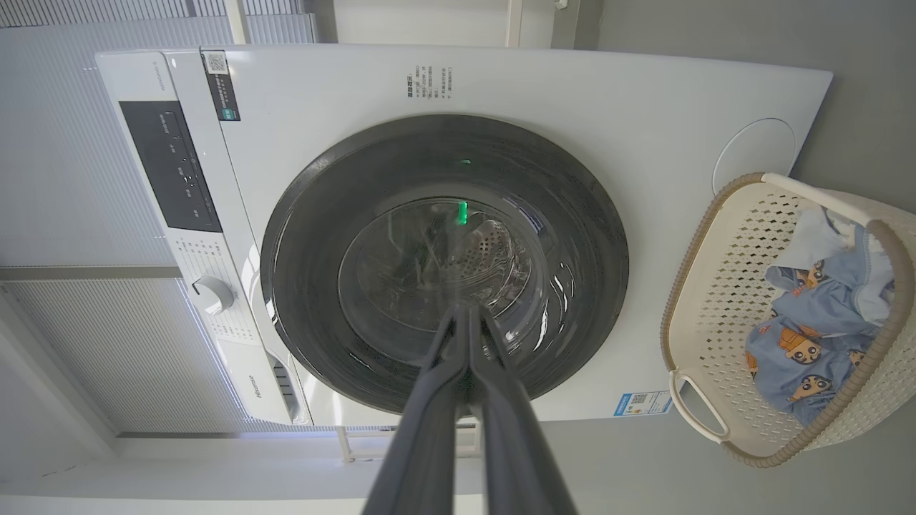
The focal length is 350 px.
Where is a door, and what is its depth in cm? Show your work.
Pixel: (300, 244)
Edge pixels: (261, 281), (625, 239)
Size in pixels = √((625 − 261)² + (281 − 239)²) = 366 px
Physical size ≈ 43.2 cm
Distance = focal length × physical size / size in pixels = 350 × 43.2 / 366 = 41.3 cm
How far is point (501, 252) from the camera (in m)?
0.491
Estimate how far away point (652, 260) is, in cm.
46.4
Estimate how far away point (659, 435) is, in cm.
70.2
